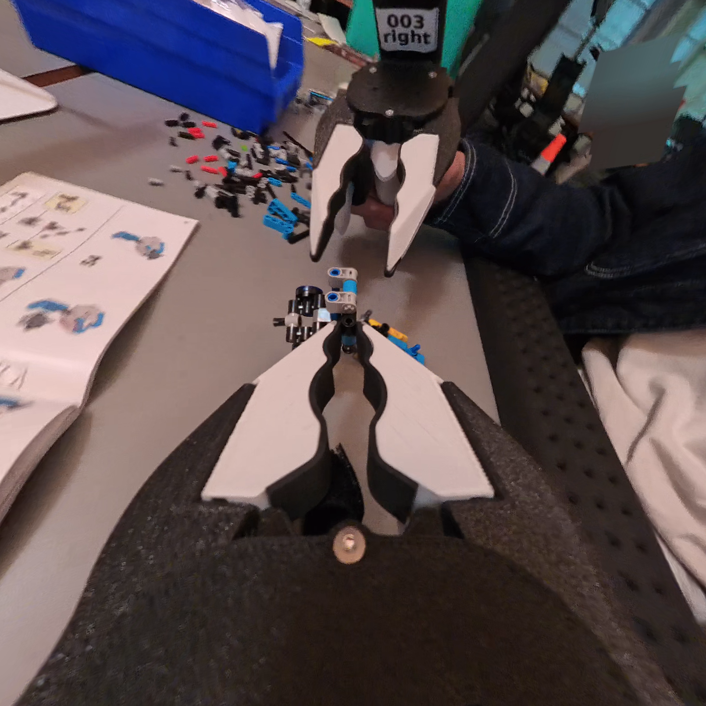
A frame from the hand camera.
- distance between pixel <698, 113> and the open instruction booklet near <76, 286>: 7.022m
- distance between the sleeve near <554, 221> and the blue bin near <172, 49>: 0.475m
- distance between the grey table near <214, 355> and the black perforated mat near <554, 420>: 0.263m
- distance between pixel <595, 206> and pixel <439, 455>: 0.427m
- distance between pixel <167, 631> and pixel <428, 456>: 0.055m
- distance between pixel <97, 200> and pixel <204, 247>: 0.090m
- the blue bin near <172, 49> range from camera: 0.338m
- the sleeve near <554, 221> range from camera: 0.331m
